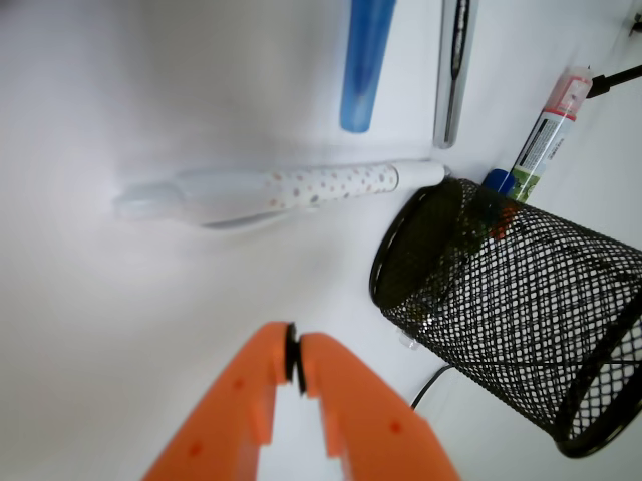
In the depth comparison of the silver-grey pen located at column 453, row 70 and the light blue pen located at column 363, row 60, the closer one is the light blue pen.
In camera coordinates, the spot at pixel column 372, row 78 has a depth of 3.9 in.
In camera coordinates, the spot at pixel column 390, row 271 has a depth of 6.9 in.
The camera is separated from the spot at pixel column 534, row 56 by 7.5 in.
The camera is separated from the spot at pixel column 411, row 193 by 6.7 in.
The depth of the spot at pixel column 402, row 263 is 6.8 in.
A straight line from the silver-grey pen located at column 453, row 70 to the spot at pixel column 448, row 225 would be 2.9 in long.
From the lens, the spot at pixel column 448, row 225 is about 7.0 in away.
